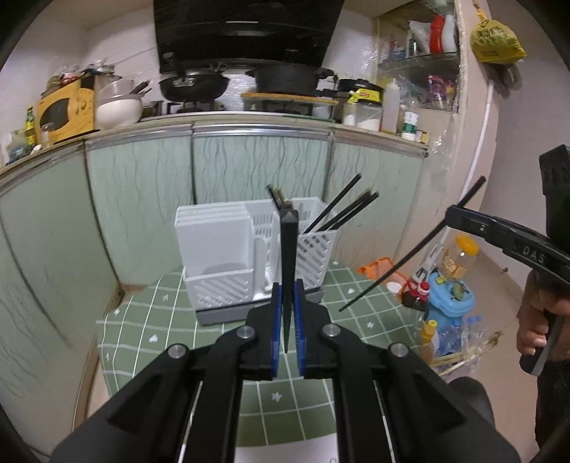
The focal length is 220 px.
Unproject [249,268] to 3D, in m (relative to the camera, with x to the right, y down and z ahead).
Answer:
(-0.054, 0.047, 0.323)

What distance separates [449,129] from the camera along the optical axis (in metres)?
0.578

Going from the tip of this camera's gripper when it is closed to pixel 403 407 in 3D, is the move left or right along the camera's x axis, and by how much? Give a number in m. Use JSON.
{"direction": "right", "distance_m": 0.035}

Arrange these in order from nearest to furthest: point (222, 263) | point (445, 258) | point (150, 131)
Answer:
point (222, 263), point (150, 131), point (445, 258)

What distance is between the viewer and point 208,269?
12.27 inches

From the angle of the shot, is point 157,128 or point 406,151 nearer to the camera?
point 157,128

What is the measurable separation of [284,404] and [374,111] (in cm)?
91.3

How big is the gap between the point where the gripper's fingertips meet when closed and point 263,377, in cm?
6.8

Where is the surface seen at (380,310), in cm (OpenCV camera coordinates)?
(19.4, 15.1, 40.1)

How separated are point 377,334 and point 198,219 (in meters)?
0.359

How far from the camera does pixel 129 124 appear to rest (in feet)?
1.745

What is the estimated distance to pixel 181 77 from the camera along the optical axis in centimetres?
58.7

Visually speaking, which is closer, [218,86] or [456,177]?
[456,177]

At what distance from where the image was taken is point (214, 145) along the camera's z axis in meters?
0.619

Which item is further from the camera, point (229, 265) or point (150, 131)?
point (150, 131)

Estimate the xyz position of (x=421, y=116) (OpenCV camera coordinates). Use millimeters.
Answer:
(590, -523, 710)

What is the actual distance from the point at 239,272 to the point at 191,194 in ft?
1.602

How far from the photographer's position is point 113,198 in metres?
0.618

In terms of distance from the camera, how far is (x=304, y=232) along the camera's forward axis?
0.393 meters

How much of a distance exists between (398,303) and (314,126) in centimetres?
56.8

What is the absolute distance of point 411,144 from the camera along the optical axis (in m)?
0.706

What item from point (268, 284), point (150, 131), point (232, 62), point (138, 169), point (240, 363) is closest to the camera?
point (240, 363)

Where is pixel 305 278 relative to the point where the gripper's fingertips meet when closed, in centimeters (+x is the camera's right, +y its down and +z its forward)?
(3.4, 3.7, 24.2)

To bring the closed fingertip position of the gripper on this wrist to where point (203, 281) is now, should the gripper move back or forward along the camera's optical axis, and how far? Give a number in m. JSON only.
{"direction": "forward", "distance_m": 0.164}

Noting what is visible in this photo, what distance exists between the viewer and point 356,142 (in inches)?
26.54

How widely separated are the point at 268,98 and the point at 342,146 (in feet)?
1.232

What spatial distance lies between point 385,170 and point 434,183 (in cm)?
22.6
